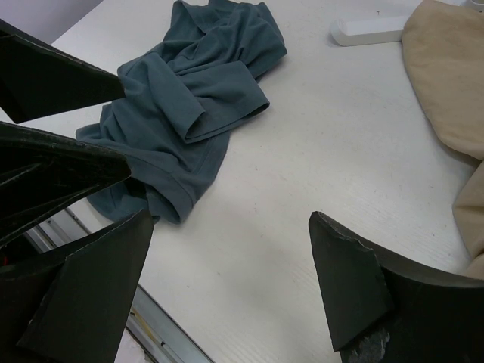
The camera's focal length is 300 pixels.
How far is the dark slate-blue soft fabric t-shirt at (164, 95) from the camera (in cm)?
40.4
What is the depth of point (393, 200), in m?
0.340
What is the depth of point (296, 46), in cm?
46.6
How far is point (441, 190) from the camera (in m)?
0.335
